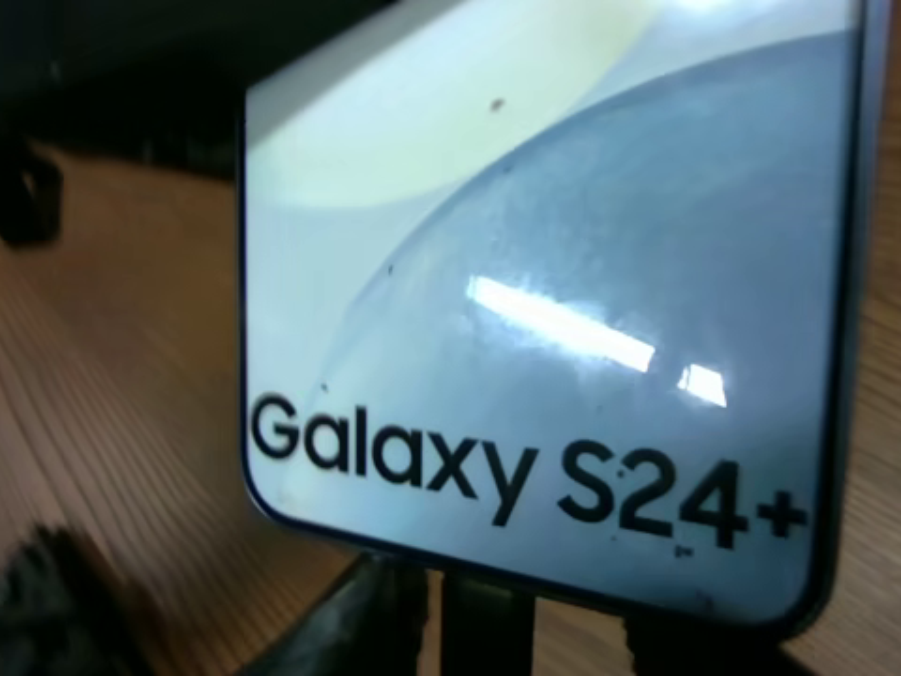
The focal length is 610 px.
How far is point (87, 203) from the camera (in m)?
0.568
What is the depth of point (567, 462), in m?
0.064
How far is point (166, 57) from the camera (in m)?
0.061
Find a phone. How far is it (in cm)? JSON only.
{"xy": [554, 177], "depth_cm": 6.2}
